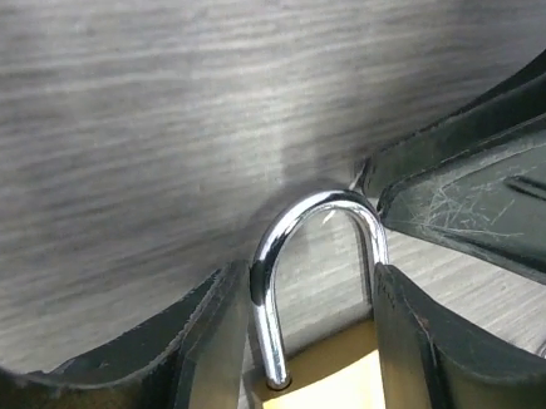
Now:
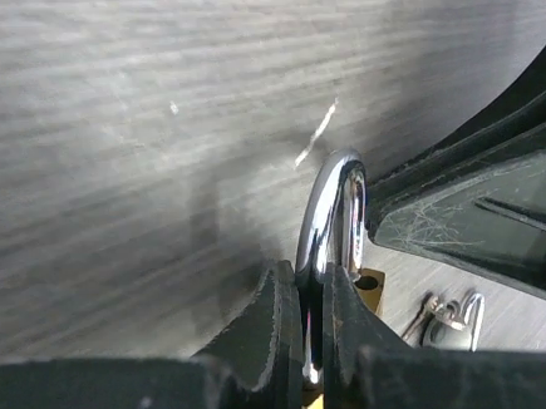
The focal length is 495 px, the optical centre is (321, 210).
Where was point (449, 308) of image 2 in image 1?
hidden
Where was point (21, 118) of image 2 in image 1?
[80, 201]
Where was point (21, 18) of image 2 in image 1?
[78, 132]
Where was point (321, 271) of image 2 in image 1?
moved
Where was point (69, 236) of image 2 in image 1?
[117, 285]
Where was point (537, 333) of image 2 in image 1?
out of view
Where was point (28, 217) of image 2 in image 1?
[85, 271]
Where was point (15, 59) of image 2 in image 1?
[75, 161]
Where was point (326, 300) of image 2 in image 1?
on the gripper
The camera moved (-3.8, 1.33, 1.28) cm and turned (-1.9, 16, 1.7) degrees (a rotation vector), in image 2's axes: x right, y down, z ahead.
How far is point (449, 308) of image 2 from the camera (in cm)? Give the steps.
Match in image 1: hidden, so can't triangulate
Depth ≈ 26.0 cm
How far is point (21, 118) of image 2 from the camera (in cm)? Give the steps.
Match in image 1: (80, 201)
Lens distortion: small
Corrected for the turn = (80, 201) rotated by (1.9, -16, -1.7) degrees = (-125, 192)
Disparity in x = -125 − 21 = -146 px
Pixels from centre = -125 − 321 = -446 px
Depth = (focal length × move right − pixels from centre × move ahead) / disparity = (495 × (-3.8) − (-446) × 1.28) / (-146) = (-1881 − (-570.88)) / (-146) = -1310.12 / (-146) = 9.0 cm
